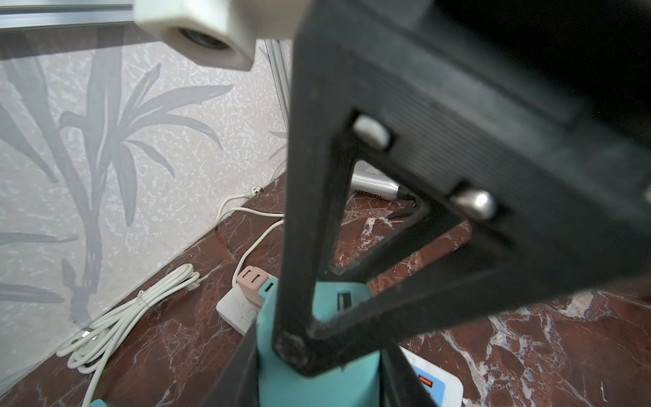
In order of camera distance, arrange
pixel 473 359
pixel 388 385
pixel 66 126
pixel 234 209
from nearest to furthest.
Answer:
pixel 388 385
pixel 473 359
pixel 66 126
pixel 234 209

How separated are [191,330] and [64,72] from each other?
0.403m

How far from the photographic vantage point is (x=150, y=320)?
363 mm

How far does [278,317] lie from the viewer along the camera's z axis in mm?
64

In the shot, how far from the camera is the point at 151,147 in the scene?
44.1 centimetres

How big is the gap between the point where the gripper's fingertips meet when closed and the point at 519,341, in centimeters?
29.2

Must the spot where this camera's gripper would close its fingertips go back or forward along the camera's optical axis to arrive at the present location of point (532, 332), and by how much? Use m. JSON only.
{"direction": "forward", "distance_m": 0.168}

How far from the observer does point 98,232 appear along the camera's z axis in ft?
1.298

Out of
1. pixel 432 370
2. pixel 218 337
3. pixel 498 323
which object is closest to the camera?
pixel 432 370

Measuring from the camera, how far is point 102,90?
1.226 ft

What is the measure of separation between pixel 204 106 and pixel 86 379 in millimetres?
474

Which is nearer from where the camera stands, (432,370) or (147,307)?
(432,370)

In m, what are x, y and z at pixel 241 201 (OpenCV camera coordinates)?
(-0.222, -0.001, 0.609)

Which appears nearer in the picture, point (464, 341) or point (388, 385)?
point (388, 385)

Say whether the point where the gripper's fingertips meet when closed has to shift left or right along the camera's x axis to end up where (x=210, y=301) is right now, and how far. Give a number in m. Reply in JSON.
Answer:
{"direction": "left", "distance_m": 0.185}

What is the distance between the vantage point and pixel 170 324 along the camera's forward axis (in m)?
0.351

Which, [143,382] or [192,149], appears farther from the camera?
[192,149]

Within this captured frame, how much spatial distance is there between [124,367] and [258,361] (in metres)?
0.379

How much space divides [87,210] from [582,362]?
0.693m

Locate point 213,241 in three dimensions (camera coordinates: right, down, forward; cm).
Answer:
(-24.0, 7.9, 49.3)

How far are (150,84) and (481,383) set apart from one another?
2.118 feet

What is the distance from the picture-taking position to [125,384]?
11.52 inches

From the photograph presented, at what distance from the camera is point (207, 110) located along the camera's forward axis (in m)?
0.519

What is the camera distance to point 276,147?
0.708 meters

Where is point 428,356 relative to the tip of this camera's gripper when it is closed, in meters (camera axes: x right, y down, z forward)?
(0.120, 0.114, 0.167)

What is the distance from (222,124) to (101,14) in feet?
0.817

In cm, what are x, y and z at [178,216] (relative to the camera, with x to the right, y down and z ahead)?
(-32.0, 2.9, 50.1)
